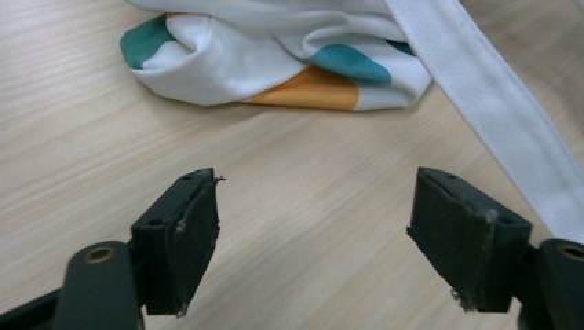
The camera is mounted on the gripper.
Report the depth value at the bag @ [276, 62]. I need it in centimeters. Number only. 18.1
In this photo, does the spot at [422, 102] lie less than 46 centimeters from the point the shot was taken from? Yes.
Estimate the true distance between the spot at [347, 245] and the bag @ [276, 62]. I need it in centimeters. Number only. 11.4
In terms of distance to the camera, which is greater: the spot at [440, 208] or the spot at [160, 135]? spot at [160, 135]
